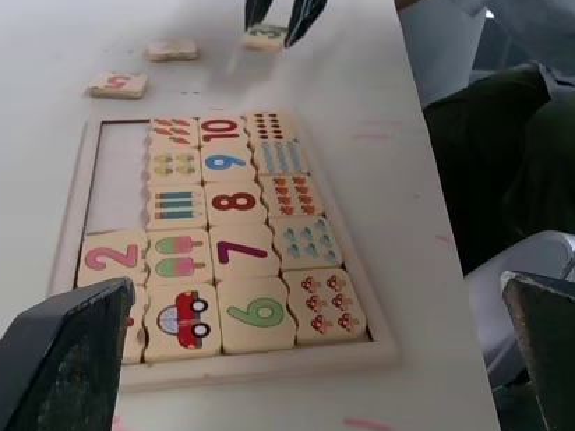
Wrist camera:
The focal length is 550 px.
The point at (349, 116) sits 365 millimeters from the camera.
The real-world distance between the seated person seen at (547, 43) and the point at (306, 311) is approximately 807 millimeters.
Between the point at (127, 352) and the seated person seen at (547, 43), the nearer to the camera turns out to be the point at (127, 352).
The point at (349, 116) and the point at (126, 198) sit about 163 millimeters from each other.
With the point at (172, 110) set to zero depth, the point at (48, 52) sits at 58 millimeters.
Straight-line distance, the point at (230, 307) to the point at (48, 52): 299 millimeters.
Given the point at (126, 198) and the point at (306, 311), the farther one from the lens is the point at (126, 198).
